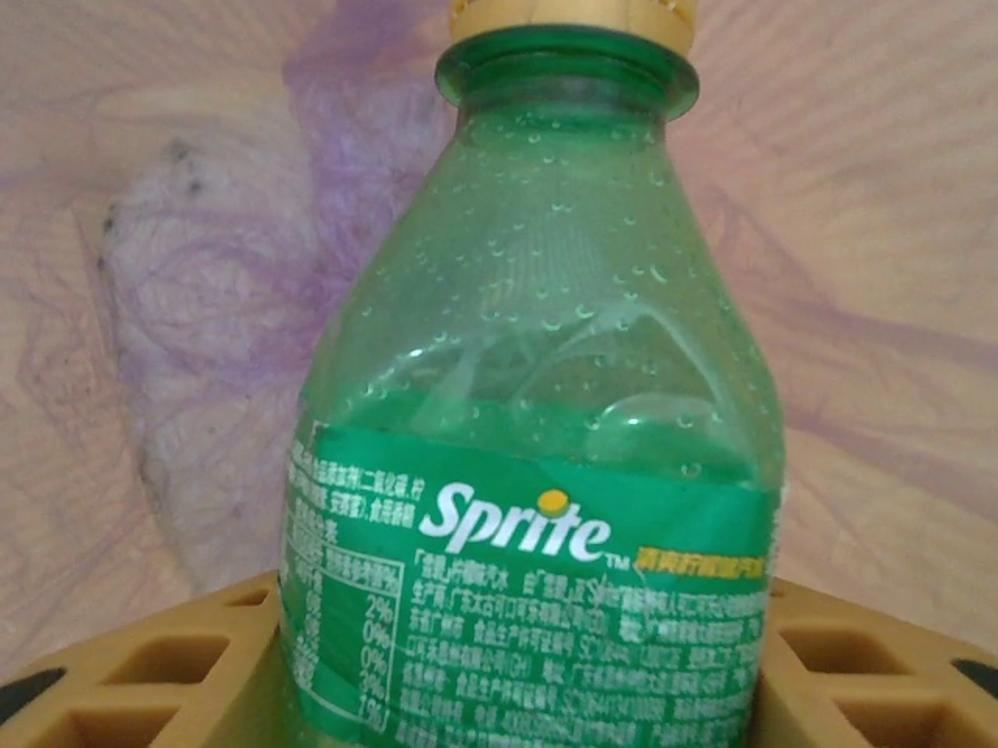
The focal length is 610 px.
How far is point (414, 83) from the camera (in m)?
0.207
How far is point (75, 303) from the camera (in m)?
0.201
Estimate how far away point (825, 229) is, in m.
0.223
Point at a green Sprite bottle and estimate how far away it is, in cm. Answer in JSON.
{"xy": [530, 390], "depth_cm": 5.8}
